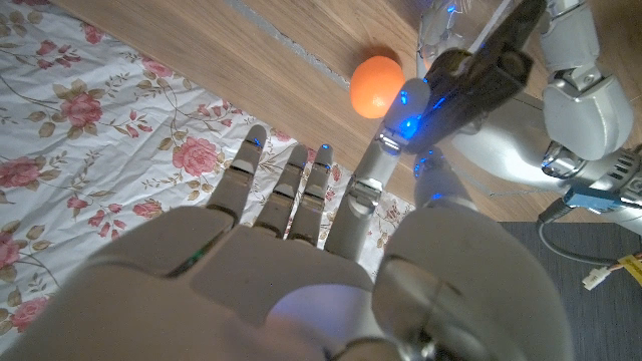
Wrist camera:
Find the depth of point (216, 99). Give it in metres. 0.515 m
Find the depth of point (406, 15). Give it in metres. 0.251 m
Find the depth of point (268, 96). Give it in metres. 0.462 m
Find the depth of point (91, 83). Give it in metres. 0.416 m
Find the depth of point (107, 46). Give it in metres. 0.431 m
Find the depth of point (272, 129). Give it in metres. 0.573 m
